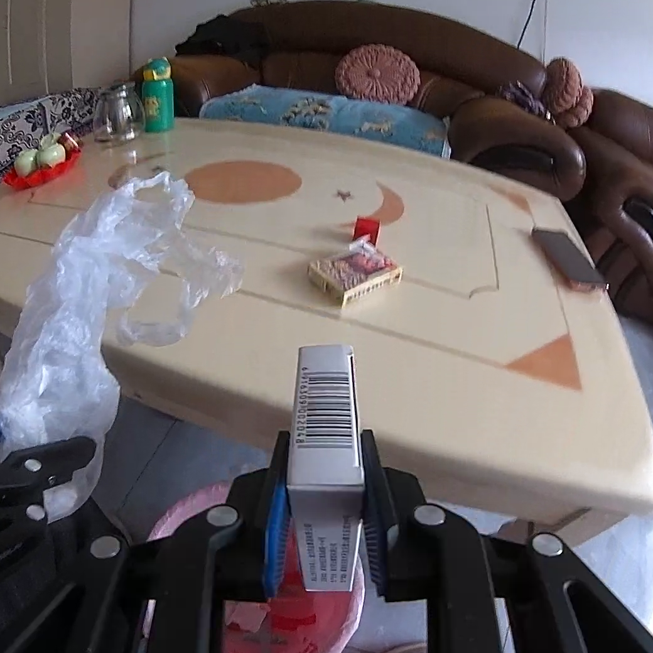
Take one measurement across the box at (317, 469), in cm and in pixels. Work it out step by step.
Actual size ≈ 2.0 cm
Opposite edges: (287, 469), (362, 469)
Size in pixels = 362 − 287 = 75 px
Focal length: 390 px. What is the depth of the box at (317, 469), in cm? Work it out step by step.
Depth = focal length × actual size / size in pixels = 390 × 2.0 / 75 = 10.4 cm
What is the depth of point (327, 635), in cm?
35.1
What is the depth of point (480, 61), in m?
1.273
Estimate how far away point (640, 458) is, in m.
0.293
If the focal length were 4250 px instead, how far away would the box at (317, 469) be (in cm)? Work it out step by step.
Depth = focal length × actual size / size in pixels = 4250 × 2.0 / 75 = 113.3 cm
